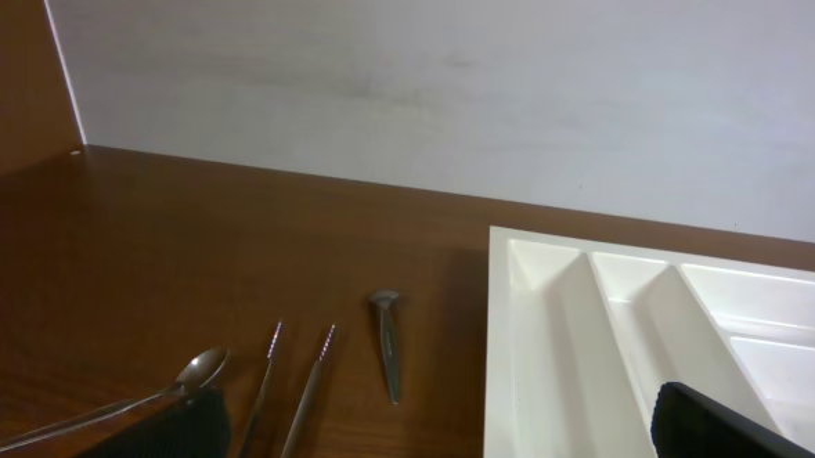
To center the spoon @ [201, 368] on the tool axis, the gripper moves 16.6 cm to the left and 13.5 cm down.
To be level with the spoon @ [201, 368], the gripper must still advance 16.7 cm.
